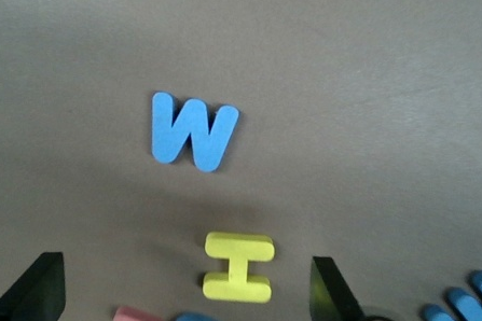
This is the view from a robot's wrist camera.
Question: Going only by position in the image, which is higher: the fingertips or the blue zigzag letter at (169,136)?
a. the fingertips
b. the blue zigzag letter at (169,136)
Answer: b

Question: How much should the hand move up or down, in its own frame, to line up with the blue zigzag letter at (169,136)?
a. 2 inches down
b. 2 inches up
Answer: b

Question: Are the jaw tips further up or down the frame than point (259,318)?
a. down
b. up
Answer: b

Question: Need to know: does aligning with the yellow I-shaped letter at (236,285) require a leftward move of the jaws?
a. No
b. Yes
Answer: a

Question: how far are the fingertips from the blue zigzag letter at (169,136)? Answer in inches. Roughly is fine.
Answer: 2 inches

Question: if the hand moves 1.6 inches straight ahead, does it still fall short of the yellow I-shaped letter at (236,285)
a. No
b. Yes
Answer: a

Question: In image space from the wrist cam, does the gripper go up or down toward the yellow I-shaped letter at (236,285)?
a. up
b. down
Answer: b

